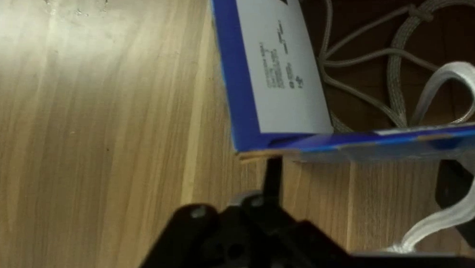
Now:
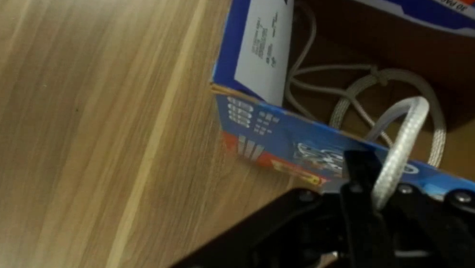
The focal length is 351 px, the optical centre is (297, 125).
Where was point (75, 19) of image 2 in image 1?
[91, 60]
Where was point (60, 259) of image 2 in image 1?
out of view
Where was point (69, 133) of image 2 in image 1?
[104, 175]
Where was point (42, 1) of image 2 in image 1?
[58, 50]
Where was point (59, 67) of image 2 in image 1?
[83, 110]
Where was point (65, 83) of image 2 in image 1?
[92, 125]
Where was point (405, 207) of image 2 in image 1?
on the gripper
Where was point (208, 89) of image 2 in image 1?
hidden
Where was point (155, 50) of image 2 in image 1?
[172, 68]
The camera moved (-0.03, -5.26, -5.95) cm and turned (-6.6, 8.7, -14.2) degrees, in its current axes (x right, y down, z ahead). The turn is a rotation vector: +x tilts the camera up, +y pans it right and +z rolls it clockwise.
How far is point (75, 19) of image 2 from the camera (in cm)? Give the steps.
Match in image 1: (91, 60)
Lens distortion: small
Without the rotation = (91, 60) rotated by (6.6, -8.7, 14.2) degrees = (34, -56)
Shift in y = -56 - 19 = -75 px
Pixels from centre = -56 - 125 = -181 px
Depth = (focal length · move down - pixels from centre · move ahead) / shift = (351 · (-5.26) - (-181) · (-5.95)) / (-75) = (-1846.26 - 1076.95) / (-75) = -2923.21 / (-75) = 39.0 cm
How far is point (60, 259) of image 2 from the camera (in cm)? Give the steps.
Match in image 1: out of view, so can't triangulate
Depth by eye ≈ 38.0 cm
